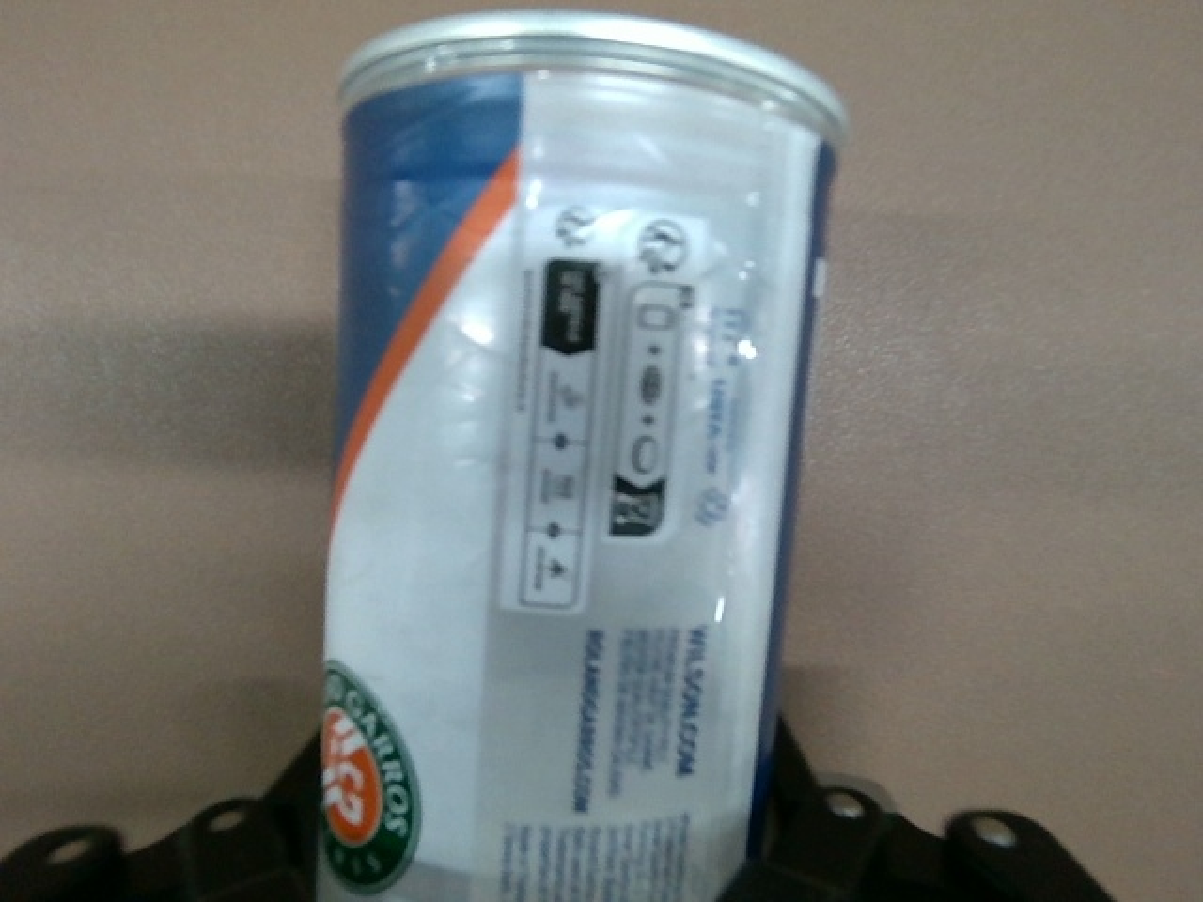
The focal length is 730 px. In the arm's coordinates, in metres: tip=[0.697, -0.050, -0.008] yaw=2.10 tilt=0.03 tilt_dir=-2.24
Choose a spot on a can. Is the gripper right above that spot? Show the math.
Can: at (587, 196)
Going straight down, the gripper lands at: (558, 718)
Gap right in the picture: about 0.010 m
Gap up in the picture: about 0.097 m
Picture right, in the arm's axes = (cos(yaw), sin(yaw)) = (cos(2.10), sin(2.10)) = (-0.505, 0.863)
Picture up, in the arm's axes = (-sin(yaw), cos(yaw)) = (-0.863, -0.505)
Move = gap right * picture right + gap up * picture up = 0.010 * (-0.505, 0.863) + 0.097 * (-0.863, -0.505) = (-0.089, -0.040) m
Target = tip + move = (0.697, -0.050) + (-0.089, -0.040) = (0.608, -0.090) m
Distance to move = sqrt((-0.089)^2 + (-0.040)^2) = 0.098 m
Lined up (within 0.02 m)? 0.098 >= 0.02, so no
